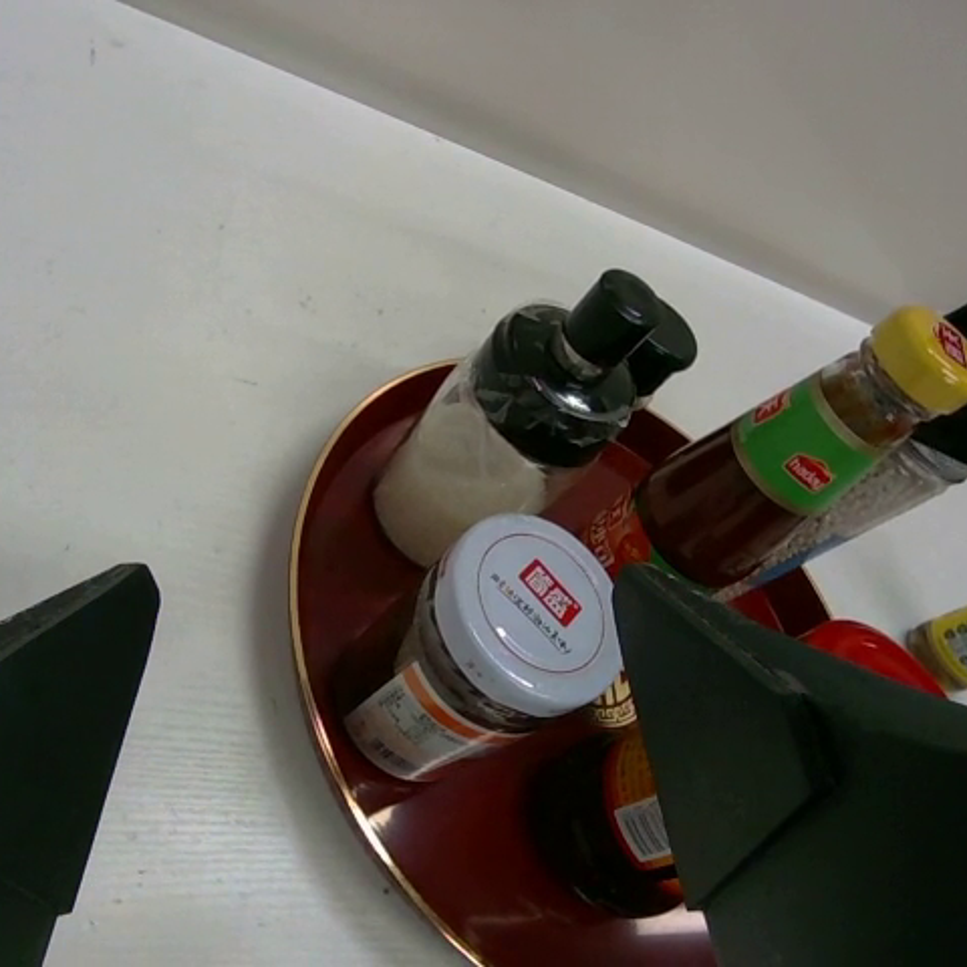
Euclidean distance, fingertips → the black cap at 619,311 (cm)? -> 14.1
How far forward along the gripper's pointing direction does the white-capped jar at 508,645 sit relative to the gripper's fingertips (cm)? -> 2.4
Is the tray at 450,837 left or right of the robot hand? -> right
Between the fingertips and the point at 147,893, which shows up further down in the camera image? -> the point at 147,893
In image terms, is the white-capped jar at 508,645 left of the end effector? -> no
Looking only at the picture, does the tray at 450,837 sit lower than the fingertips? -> yes
